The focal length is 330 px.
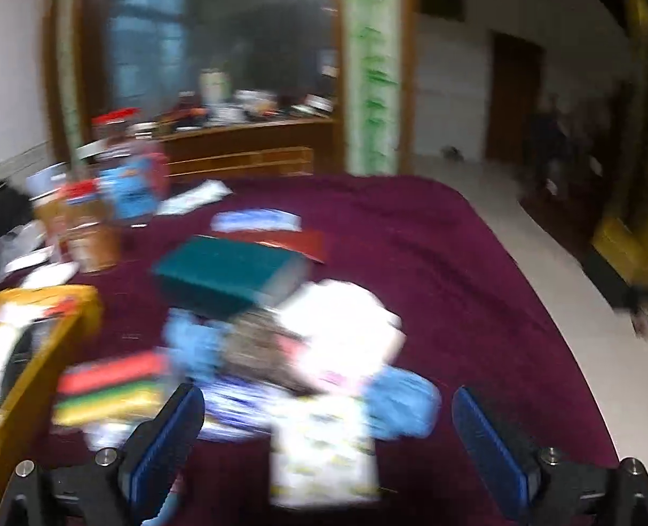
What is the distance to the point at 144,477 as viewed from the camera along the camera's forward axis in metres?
0.058

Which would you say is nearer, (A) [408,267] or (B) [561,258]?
(A) [408,267]

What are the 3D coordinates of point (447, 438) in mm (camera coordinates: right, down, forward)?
(88, 124, 198)

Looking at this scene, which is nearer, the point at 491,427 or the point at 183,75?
the point at 491,427

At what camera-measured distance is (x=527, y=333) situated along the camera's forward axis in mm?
283

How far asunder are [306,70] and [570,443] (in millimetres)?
1430

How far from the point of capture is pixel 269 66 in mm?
1210

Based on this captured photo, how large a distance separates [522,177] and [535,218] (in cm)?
147.0

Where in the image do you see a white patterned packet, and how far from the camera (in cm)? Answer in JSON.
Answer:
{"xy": [325, 453], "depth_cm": 16.7}

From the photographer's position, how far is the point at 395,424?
19.5cm

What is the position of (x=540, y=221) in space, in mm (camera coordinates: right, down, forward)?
(1901, -414, 2436)

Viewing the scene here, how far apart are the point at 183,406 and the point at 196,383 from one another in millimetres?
156

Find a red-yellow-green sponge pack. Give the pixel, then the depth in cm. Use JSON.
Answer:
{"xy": [111, 389], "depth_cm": 17.7}

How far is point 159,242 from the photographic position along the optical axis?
1.603 feet

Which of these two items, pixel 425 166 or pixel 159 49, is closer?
pixel 159 49

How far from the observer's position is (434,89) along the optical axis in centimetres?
381.4

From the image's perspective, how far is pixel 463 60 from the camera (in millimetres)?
3564

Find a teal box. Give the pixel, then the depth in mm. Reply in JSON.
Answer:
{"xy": [229, 271], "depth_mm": 304}

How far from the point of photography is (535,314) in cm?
30.6

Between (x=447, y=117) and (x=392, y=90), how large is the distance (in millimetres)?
3342
